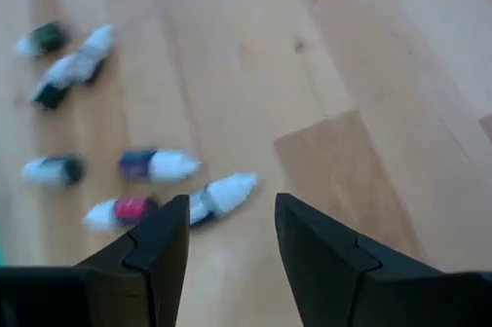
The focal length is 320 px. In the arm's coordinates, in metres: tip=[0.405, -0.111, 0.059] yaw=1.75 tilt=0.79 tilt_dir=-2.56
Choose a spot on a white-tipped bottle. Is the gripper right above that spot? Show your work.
White-tipped bottle: at (223, 193)
Where the gripper would land: (270, 231)
Error right in the picture ≈ -0.019 m
Error up in the picture ≈ 0.019 m
Picture right, in the arm's axes = (cos(yaw), sin(yaw)) = (cos(1.75), sin(1.75)) = (-0.178, 0.984)
Picture up, in the arm's axes = (-sin(yaw), cos(yaw)) = (-0.984, -0.178)
Move = error right * picture right + error up * picture up = -0.019 * (-0.178, 0.984) + 0.019 * (-0.984, -0.178) = (-0.015, -0.022) m
Goal = tip + move = (0.405, -0.111) + (-0.015, -0.022) = (0.390, -0.133) m
Distance to move = sqrt((-0.015)^2 + (-0.022)^2) = 0.027 m
Lined up (within 0.02 m)? 0.027 >= 0.02, so no
